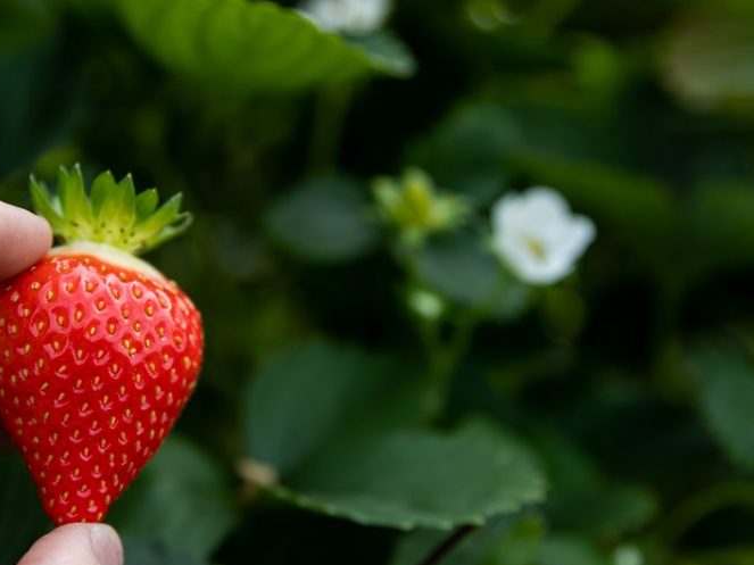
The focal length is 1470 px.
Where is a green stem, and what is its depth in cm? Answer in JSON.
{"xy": [446, 366], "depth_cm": 36.7}
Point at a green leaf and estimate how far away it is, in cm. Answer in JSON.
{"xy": [417, 479], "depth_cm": 30.8}
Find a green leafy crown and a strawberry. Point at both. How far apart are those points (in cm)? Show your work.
Green leafy crown: pixel (108, 212), depth ≈ 25.5 cm
Strawberry: pixel (92, 347), depth ≈ 24.5 cm
Gap across the image ≈ 2.4 cm
Depth gap = 25.5 - 24.5 = 1.0 cm
Distance = √(gap across the image² + depth gap²) = √(2.4² + 1.0²) = 2.6 cm
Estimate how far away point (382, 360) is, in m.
0.368
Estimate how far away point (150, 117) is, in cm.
39.4
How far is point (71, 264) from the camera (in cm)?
24.9
